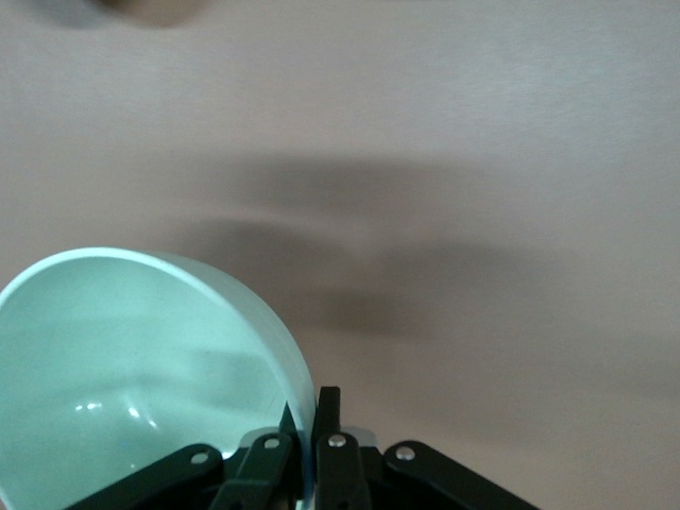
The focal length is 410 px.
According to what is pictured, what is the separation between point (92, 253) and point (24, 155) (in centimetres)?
24.8

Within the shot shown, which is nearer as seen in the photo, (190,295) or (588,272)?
(190,295)

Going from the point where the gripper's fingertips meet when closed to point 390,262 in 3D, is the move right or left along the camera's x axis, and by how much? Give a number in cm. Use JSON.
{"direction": "right", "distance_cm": 4.1}

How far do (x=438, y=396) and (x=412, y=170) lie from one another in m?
0.15

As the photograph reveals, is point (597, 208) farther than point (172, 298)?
Yes

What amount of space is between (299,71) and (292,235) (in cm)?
10.1

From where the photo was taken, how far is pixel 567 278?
0.787 ft

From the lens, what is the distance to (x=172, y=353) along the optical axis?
0.19m

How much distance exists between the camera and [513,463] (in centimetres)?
28.1

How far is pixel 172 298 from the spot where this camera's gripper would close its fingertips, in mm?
77

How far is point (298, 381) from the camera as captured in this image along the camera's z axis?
0.13 m

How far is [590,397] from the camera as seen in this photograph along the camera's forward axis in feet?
0.84

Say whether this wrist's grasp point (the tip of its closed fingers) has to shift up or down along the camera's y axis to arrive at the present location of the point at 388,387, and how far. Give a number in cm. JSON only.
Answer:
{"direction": "down", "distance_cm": 3.1}

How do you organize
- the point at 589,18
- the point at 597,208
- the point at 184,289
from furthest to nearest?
the point at 597,208 > the point at 589,18 > the point at 184,289

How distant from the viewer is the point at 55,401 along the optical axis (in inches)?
6.70

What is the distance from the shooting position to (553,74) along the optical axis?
214 millimetres

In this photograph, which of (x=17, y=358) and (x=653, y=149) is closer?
(x=17, y=358)

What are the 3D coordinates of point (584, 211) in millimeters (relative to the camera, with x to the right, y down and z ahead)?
(135, -25, 228)

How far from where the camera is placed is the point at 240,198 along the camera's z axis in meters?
0.27

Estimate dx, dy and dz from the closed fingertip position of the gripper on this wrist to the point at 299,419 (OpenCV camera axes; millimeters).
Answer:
(-3, -9, -35)

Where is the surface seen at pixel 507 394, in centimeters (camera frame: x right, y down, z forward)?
(10.8, 9.0, 26.8)

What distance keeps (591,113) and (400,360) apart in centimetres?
18.4

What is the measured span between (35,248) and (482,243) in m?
0.34

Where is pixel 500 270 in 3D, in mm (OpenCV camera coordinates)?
(95, 8, 247)

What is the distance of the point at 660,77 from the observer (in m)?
0.20

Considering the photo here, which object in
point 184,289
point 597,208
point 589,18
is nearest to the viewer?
point 184,289

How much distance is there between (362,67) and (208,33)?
0.324ft
